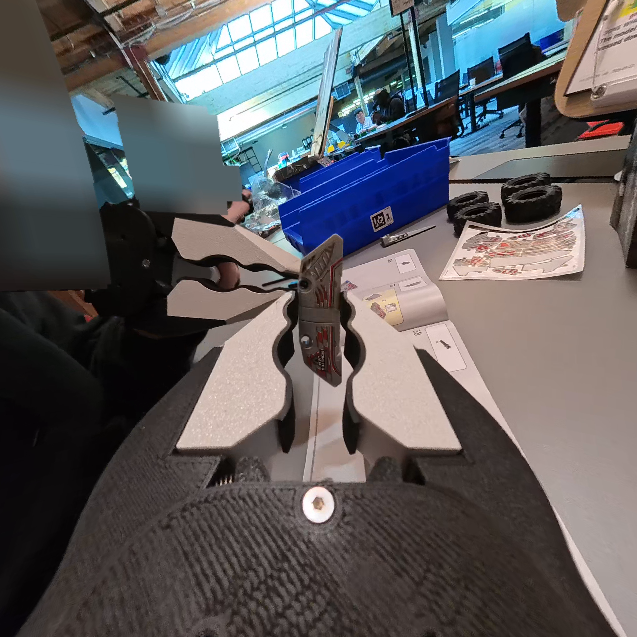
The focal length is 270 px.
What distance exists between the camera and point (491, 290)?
25.4 centimetres

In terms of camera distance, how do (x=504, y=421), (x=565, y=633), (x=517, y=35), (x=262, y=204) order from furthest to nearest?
(x=517, y=35) > (x=262, y=204) > (x=504, y=421) > (x=565, y=633)

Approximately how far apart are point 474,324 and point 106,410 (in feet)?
1.264

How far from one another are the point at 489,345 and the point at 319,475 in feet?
0.511

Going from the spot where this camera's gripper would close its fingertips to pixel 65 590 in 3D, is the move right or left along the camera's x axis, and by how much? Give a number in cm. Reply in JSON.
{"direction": "left", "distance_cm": 4.0}

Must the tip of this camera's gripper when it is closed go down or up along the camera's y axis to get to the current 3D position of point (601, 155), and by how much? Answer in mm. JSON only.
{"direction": "up", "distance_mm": 230}

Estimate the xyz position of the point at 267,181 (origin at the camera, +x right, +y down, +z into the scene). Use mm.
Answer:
(-167, -449, 875)

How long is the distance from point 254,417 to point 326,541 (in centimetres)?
3.3

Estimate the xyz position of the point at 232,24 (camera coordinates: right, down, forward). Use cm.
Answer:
(-144.7, -496.1, 450.8)

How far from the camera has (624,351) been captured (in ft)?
0.533

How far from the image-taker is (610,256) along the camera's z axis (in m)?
0.230

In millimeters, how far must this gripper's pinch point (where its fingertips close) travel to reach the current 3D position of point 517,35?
6640

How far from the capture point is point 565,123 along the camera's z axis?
2.038 metres

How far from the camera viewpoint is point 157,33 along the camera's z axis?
3701 mm

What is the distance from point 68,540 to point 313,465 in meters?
0.195

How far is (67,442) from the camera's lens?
0.798ft

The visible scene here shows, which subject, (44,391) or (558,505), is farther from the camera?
(44,391)

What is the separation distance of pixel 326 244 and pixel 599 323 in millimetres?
200

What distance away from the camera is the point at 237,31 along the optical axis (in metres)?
4.590

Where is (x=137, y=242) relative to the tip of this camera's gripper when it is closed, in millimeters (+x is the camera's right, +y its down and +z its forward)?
(-116, -34, 18)

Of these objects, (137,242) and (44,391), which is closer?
(137,242)

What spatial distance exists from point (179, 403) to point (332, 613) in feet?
0.185

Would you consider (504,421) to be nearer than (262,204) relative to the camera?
Yes

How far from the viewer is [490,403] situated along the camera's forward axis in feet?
0.551

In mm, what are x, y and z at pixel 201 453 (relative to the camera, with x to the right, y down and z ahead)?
(-27, 32, 62)

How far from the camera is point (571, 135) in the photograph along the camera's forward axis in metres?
2.040

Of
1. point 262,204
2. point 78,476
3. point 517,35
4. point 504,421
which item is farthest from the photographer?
point 517,35
